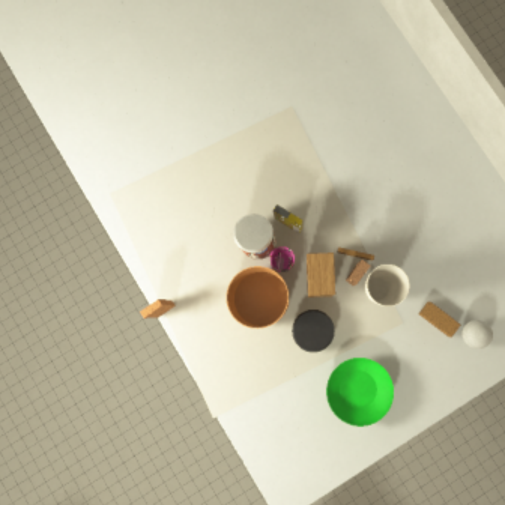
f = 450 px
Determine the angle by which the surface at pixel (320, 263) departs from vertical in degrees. 90 deg
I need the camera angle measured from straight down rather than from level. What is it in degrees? 10 deg
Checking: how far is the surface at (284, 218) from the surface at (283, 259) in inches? 4 inches
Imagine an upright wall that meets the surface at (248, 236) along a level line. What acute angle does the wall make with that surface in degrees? 90 deg
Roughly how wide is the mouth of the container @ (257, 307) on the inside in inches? 4 inches
